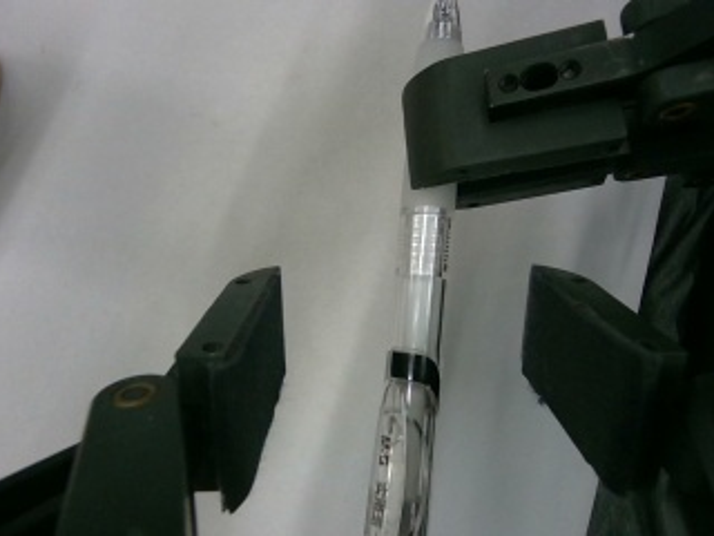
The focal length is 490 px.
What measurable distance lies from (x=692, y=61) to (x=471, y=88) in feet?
0.113

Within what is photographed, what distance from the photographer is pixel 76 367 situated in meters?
0.179

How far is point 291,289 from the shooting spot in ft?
0.616

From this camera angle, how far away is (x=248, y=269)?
0.188 meters

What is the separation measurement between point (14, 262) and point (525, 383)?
0.657 ft

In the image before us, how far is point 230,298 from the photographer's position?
90 mm

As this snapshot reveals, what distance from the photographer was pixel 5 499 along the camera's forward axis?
0.197 ft

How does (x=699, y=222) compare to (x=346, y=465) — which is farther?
(x=699, y=222)

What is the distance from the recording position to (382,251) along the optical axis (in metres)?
0.192

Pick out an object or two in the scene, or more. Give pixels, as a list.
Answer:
- clear pen (418, 336)

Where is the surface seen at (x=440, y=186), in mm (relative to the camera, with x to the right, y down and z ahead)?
(17, -17, 99)

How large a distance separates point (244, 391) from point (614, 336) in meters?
0.058

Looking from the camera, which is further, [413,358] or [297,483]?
[297,483]

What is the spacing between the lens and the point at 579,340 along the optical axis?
0.082m

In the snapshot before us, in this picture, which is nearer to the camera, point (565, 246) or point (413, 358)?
point (413, 358)

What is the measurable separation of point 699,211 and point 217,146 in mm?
275

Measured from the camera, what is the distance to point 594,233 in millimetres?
198

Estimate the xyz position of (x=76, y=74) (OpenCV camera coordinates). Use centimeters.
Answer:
(-11.5, -7.9, 19.9)
